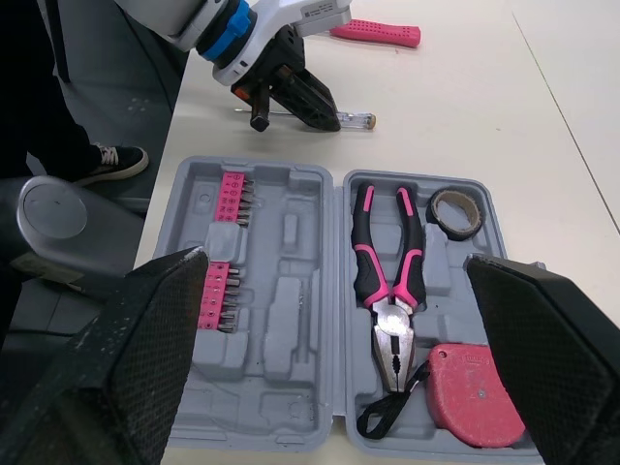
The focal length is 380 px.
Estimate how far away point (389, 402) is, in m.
0.23
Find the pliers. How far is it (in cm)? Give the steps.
Pixel: (392, 307)
Opposite edges: (355, 288), (423, 285)
Span in the image = √((423 - 355)² + (288 - 285)²) = 68 px
Physical span ≈ 4.8 cm
Distance = focal length × physical span / span in the image = 380 × 4.8 / 68 = 26.8 cm
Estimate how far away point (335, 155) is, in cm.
33.4
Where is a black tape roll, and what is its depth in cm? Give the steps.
Pixel: (450, 196)
Opposite edges: (433, 195), (476, 231)
Span in the image = √((476 - 433)² + (231 - 195)²) = 56 px
Physical span ≈ 4.2 cm
Distance = focal length × physical span / span in the image = 380 × 4.2 / 56 = 28.5 cm
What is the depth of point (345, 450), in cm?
22.3
